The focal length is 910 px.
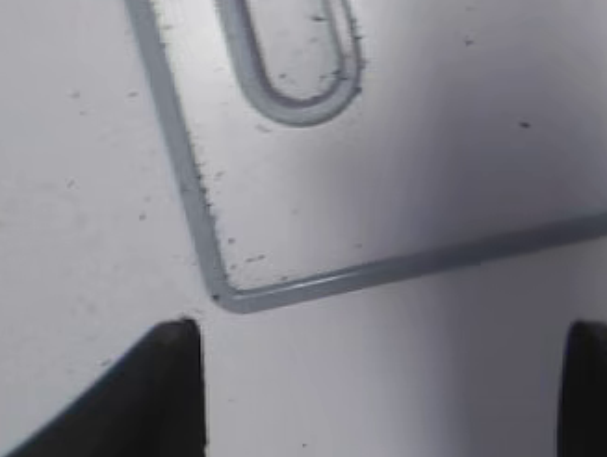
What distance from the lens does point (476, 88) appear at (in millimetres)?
286

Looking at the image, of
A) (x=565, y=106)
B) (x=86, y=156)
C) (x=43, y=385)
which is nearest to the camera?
(x=565, y=106)

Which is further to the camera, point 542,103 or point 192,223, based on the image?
point 192,223

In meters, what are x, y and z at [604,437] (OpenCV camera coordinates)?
(0.033, 0.023, 0.101)

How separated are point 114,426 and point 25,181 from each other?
0.230 metres

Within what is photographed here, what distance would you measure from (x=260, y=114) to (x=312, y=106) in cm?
1.7

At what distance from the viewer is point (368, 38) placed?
0.933 ft

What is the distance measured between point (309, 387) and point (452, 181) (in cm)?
8.8

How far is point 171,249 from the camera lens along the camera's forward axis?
1.021ft

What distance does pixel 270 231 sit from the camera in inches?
11.93

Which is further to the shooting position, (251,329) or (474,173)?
(251,329)

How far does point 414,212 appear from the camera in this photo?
0.298m

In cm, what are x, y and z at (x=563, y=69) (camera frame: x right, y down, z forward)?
(8.2, -5.0, 28.2)

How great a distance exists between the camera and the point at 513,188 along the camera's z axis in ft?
0.962

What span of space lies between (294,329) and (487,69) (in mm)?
109

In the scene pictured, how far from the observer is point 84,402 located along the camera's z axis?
0.099m

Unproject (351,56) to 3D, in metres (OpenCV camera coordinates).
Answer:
(0.015, -0.055, 0.286)

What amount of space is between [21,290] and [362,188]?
0.121 m

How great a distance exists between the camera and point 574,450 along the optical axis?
113 millimetres

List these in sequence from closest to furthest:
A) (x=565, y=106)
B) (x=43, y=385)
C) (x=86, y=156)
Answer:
(x=565, y=106)
(x=86, y=156)
(x=43, y=385)

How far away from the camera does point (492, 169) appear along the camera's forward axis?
0.292 m

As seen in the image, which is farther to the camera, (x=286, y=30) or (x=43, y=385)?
(x=43, y=385)

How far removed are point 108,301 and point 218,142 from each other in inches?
2.67
